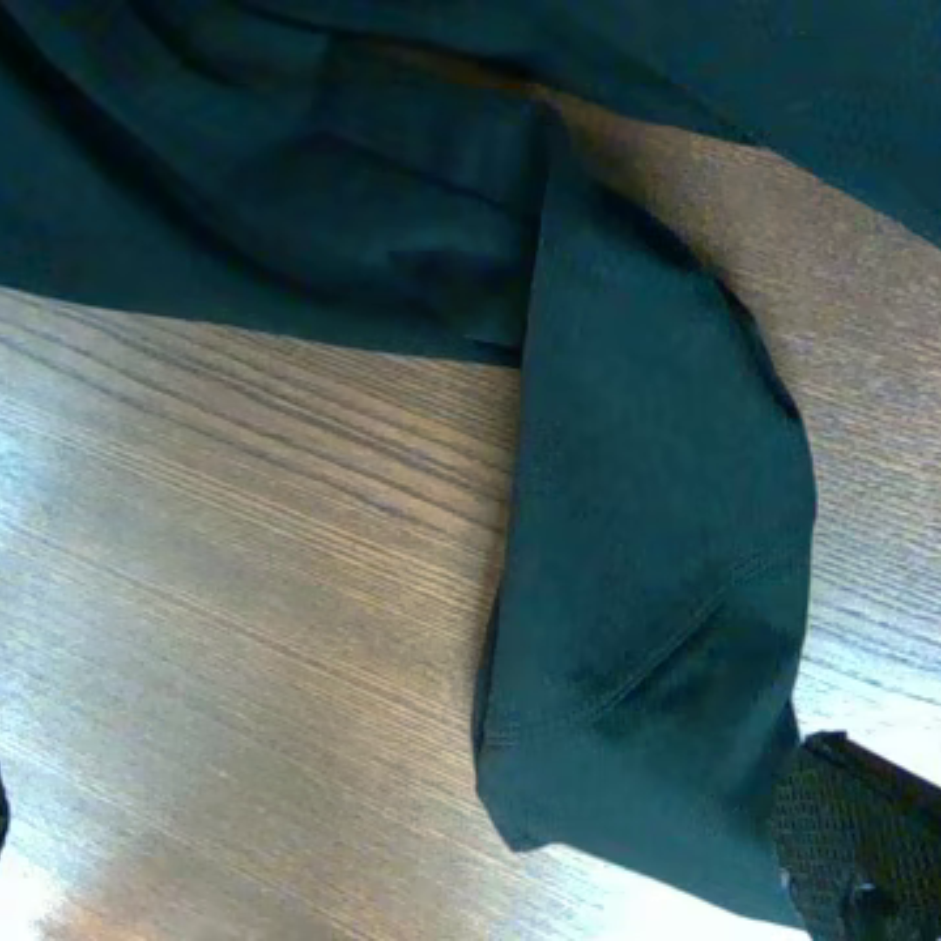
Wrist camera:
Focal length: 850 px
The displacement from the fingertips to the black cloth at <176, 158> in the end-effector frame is 0.072 m to the left, 0.048 m up and 0.228 m forward.
